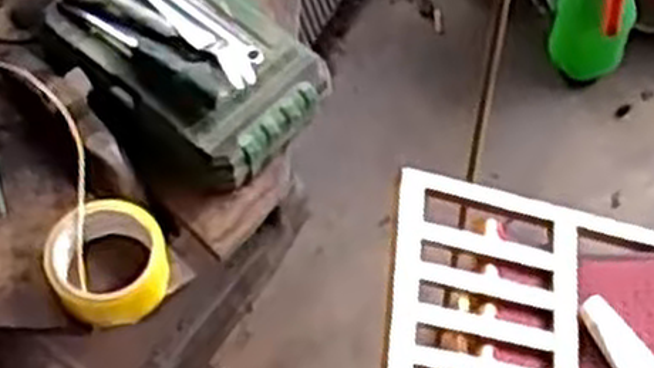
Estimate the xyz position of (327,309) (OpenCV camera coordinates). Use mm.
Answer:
(2, 175, 1620)

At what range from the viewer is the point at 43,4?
3.319ft

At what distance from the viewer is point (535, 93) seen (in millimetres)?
1744

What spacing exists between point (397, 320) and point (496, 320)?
0.119 metres

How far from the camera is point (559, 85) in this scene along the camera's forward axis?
1771 millimetres

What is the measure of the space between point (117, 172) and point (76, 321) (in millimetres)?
131

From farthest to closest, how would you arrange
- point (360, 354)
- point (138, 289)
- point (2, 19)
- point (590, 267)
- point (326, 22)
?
point (326, 22) > point (360, 354) > point (590, 267) > point (2, 19) > point (138, 289)

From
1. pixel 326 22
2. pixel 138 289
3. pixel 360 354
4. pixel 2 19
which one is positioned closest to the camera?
pixel 138 289

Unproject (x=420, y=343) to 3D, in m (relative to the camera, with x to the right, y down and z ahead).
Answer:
(0.098, 0.167, 1.207)

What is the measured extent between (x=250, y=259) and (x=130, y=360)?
170 mm

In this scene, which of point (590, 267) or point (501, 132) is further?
point (501, 132)

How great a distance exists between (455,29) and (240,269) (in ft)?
2.163

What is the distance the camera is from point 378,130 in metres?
1.748

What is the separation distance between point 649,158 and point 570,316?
52.3 centimetres

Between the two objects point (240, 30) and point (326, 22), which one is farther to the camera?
point (326, 22)

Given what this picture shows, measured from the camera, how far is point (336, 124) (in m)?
1.745

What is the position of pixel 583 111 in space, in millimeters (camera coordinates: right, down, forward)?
(394, -111, 1734)

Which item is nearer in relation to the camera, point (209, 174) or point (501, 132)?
point (209, 174)

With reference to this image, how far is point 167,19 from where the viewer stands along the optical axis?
38.54 inches

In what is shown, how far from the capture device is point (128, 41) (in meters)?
0.971

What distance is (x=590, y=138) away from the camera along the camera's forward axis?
5.627 feet

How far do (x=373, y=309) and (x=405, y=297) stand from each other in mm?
428

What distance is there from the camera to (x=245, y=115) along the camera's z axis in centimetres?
94.0
